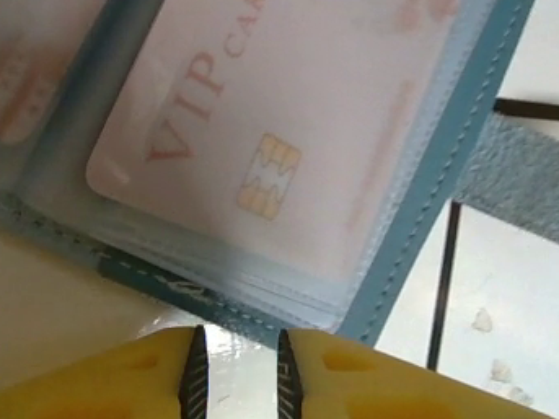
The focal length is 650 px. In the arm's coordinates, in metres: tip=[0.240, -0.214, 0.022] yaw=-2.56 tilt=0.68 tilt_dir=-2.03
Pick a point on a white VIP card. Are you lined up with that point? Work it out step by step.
White VIP card: pixel (259, 123)
Where the gripper would land, going straight down: (210, 334)
Offset right in the picture ≈ 0.005 m
Offset up in the picture ≈ 0.034 m
Picture right, in the arm's axes = (cos(yaw), sin(yaw)) = (cos(-2.56), sin(-2.56)) = (-0.836, -0.549)
Picture up, in the arm's axes = (-sin(yaw), cos(yaw)) = (0.549, -0.836)
Move = offset right · picture right + offset up · picture up = 0.005 · (-0.836, -0.549) + 0.034 · (0.549, -0.836) = (0.014, -0.031) m
Target = tip + move = (0.240, -0.214) + (0.014, -0.031) = (0.254, -0.245) m
Distance to move = √(0.014² + (-0.031)²) = 0.034 m
Lined up (within 0.02 m)? 0.034 ≥ 0.02, so no
